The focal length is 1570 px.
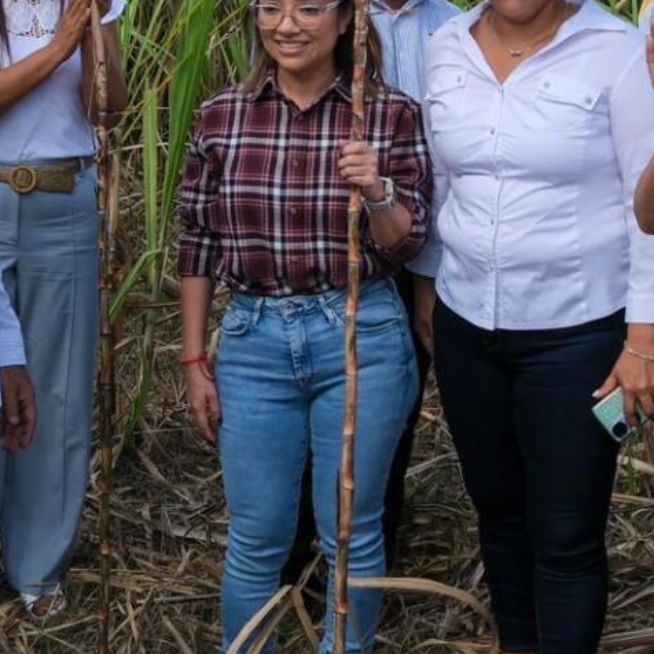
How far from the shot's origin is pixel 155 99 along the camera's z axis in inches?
148

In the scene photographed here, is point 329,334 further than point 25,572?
No

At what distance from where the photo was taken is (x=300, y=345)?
2851 millimetres

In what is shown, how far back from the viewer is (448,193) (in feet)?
9.40

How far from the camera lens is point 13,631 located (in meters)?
3.54

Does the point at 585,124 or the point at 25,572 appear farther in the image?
the point at 25,572

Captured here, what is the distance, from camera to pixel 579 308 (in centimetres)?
272

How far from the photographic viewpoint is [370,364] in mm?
2877

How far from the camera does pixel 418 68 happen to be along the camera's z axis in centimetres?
347

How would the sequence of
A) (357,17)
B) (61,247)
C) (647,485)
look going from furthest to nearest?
(647,485) > (61,247) > (357,17)

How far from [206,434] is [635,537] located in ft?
4.33

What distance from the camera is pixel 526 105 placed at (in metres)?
2.69

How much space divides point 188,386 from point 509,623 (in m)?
0.79

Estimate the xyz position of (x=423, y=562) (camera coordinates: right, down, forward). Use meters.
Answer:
(0.24, 0.59, 3.91)

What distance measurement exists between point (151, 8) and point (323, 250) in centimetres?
201

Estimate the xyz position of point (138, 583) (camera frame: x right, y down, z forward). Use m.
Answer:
(-0.44, 0.60, 3.76)

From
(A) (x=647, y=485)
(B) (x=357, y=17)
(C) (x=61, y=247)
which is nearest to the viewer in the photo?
(B) (x=357, y=17)

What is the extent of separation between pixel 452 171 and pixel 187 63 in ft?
2.70

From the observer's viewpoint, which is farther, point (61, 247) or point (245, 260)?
point (61, 247)

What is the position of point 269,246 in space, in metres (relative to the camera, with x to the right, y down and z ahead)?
(-0.10, -0.15, 2.85)

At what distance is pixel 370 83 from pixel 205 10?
61cm

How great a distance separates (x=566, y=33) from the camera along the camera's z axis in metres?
2.70

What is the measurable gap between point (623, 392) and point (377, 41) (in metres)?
0.83
